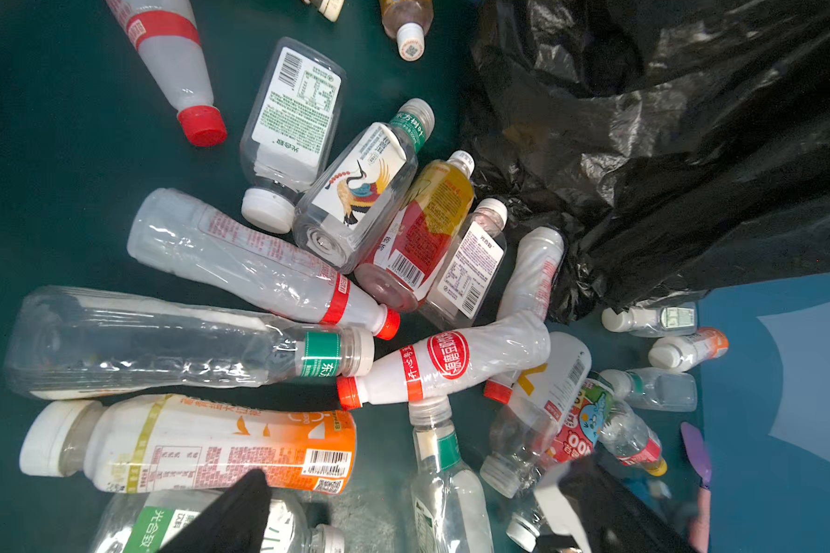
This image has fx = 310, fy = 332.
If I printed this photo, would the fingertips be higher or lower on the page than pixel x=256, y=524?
higher
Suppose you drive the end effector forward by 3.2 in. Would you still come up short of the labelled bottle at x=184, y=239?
yes
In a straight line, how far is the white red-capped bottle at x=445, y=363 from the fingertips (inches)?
7.5 in
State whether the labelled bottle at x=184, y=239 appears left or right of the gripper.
left
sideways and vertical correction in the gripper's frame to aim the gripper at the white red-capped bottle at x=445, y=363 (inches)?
0.9 in right, 3.6 in down
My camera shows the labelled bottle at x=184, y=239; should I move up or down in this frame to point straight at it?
up
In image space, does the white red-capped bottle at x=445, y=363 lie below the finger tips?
no
